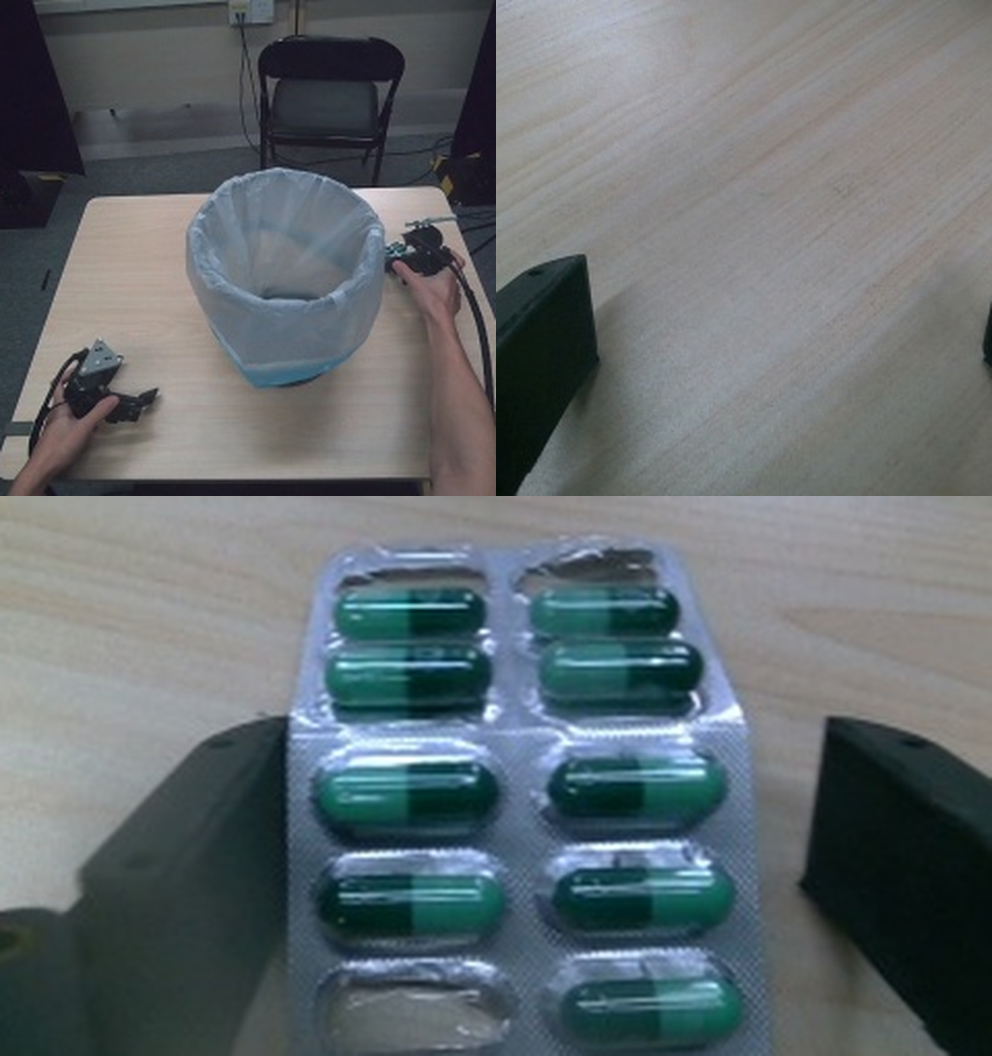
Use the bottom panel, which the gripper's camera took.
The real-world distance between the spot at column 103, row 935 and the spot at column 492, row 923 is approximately 35 mm.
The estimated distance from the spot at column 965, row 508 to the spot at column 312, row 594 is 109 mm.
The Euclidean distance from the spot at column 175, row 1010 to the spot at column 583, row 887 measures 38 mm.
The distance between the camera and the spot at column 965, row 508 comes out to 129 mm.
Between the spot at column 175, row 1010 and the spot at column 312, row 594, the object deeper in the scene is the spot at column 312, row 594.
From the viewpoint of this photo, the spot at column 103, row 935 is 60 mm away.
